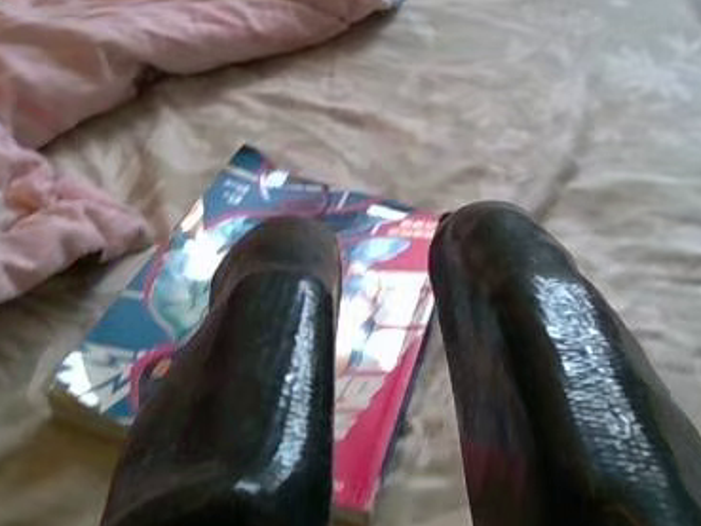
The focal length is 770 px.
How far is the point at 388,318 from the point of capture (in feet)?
1.273

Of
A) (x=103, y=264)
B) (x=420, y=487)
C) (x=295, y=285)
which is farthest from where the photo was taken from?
(x=103, y=264)

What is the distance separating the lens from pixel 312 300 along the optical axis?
76 mm

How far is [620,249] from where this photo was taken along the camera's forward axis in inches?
18.53

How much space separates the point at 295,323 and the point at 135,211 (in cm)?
37.7

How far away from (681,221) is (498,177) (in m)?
0.123

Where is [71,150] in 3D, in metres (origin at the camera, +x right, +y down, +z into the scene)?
(-0.177, -0.071, 0.475)

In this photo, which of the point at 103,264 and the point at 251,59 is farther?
the point at 251,59

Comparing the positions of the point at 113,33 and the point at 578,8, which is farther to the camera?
the point at 578,8

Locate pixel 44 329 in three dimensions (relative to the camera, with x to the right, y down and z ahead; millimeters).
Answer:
(-145, 31, 359)

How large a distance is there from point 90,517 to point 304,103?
344 millimetres

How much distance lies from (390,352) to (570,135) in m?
0.285

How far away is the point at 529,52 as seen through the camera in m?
0.675

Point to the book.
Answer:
[171, 308]

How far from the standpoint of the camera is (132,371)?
339 millimetres

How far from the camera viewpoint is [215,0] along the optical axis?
579 millimetres

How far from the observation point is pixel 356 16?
2.096ft

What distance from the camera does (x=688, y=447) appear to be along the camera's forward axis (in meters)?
0.067
